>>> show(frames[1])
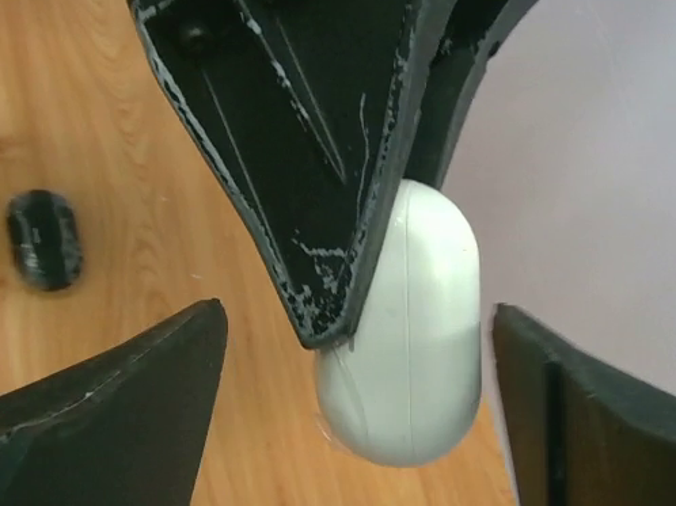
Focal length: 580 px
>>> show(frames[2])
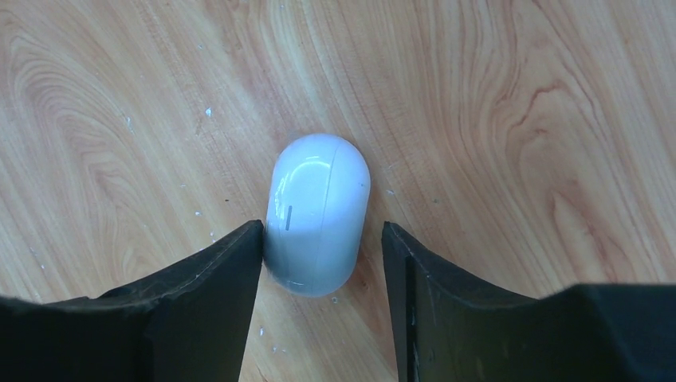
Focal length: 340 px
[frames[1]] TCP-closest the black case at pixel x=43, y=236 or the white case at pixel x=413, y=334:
The white case
